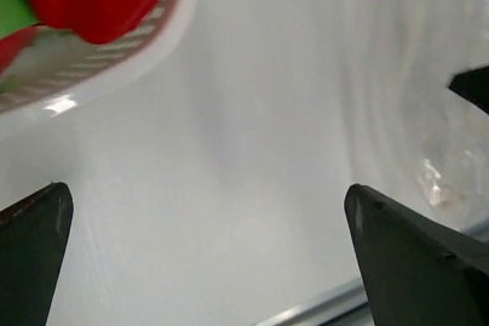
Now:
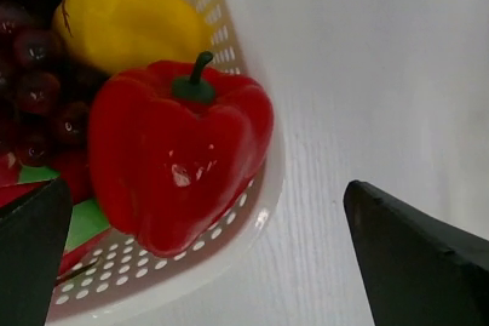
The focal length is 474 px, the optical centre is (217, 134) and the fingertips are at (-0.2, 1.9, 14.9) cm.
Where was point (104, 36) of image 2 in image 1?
out of view
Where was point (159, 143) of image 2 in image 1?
out of view
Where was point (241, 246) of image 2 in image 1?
[162, 49]
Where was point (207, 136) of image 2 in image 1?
out of view
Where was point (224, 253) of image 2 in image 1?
[145, 54]
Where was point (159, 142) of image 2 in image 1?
out of view
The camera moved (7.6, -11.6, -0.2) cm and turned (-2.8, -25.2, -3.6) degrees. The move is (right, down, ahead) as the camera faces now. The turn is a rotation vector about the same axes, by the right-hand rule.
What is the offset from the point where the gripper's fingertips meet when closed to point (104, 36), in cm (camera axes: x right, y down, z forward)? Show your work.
In image 1: out of view, so can't triangulate
Depth by eye ~ 24.2 cm
Right of the camera = (x - centre x) * depth / focal length = (104 - 217) * 24.2 / 474 = -5.8 cm
Down from the camera = (y - centre y) * depth / focal length = (36 - 134) * 24.2 / 474 = -5.0 cm
From the fingertips = (right, down, depth) - fingertips = (-5.8, -5.0, 24.2) - (-0.2, 1.9, 14.9) = (-5.6, -6.9, 9.3) cm
Between the fingers? no
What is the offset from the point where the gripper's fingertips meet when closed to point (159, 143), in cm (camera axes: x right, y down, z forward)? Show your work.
In image 1: out of view, so can't triangulate
Depth by eye ~ 18.6 cm
Right of the camera = (x - centre x) * depth / focal length = (159 - 217) * 18.6 / 474 = -2.3 cm
Down from the camera = (y - centre y) * depth / focal length = (143 - 134) * 18.6 / 474 = 0.4 cm
From the fingertips = (right, down, depth) - fingertips = (-2.3, 0.4, 18.6) - (-0.2, 1.9, 14.9) = (-2.1, -1.5, 3.7) cm
Between the fingers? no
